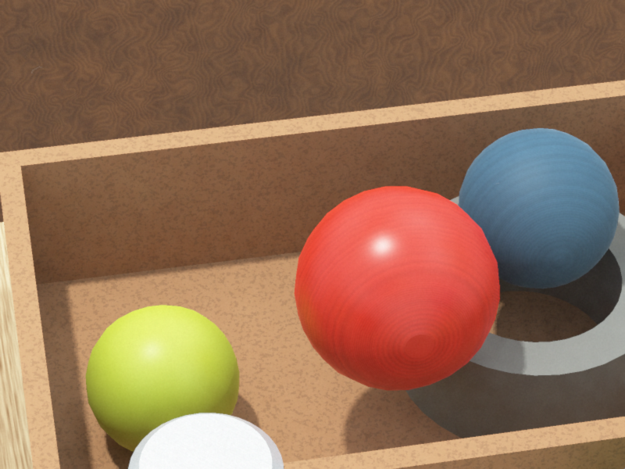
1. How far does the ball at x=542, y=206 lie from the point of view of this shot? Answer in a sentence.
The ball at x=542, y=206 sits 901 millimetres from the camera.
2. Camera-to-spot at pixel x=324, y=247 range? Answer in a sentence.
Relative to the camera, the spot at pixel x=324, y=247 sits at a depth of 861 millimetres.
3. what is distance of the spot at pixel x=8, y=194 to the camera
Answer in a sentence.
The spot at pixel x=8, y=194 appears at a camera distance of 940 millimetres.
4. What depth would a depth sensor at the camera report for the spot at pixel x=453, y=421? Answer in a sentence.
The distance from the camera to the spot at pixel x=453, y=421 is 936 millimetres.
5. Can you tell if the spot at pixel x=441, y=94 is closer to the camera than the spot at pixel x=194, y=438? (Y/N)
N
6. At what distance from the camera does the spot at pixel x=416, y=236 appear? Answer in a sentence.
As far as I can tell, the spot at pixel x=416, y=236 is 850 millimetres from the camera.
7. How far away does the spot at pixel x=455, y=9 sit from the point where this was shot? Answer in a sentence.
In camera coordinates, the spot at pixel x=455, y=9 has a depth of 1465 millimetres.
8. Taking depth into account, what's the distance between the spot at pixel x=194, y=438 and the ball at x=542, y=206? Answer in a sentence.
The distance of the spot at pixel x=194, y=438 from the ball at x=542, y=206 is about 205 millimetres.
